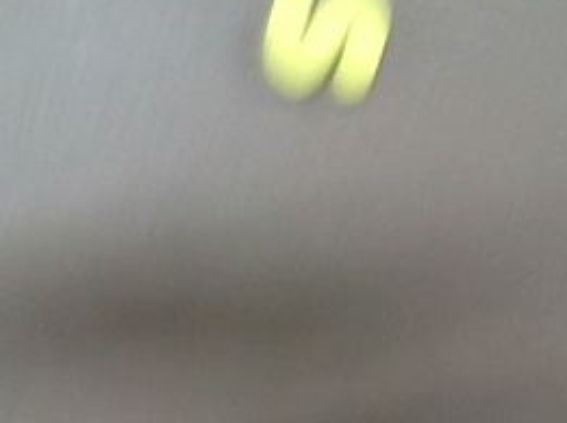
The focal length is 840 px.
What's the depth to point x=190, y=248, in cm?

The depth is 17.8 centimeters.

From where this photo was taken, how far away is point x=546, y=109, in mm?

Looks like 191 millimeters.

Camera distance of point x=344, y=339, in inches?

Close to 7.3 inches.

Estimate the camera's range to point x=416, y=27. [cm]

Its depth is about 18.5 centimeters.

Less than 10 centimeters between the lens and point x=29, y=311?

no

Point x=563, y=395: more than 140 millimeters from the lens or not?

yes

